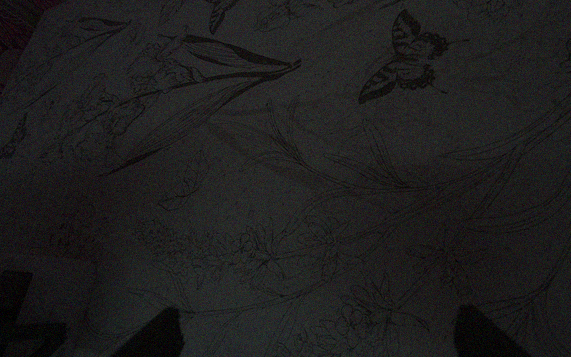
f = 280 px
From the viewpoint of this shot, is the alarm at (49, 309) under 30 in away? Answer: yep
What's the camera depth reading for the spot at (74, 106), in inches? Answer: 17.9 in, roughly.
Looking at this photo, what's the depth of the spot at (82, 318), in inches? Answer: Around 11.8 in.
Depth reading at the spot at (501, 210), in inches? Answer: Roughly 6.2 in from the viewpoint.
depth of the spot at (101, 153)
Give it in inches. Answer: 14.9 in.
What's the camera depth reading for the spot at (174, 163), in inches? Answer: Maybe 12.2 in.
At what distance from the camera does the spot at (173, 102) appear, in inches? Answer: It's roughly 13.6 in from the lens.
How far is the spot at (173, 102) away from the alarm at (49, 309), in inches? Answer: I'd say 8.4 in.
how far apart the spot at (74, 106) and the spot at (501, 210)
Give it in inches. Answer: Approximately 21.5 in.
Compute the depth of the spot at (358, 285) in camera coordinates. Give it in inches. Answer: It's 7.4 in away.
